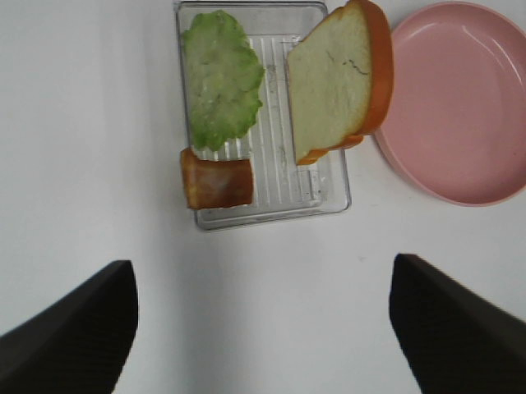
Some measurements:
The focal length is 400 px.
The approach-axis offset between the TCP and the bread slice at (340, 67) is 0.21 m.
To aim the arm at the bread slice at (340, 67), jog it 0.06 m right and 0.04 m up.
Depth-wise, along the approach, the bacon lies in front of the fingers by 0.24 m.
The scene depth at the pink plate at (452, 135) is 0.43 m.
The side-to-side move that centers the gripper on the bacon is 0.04 m left.
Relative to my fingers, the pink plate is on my right.
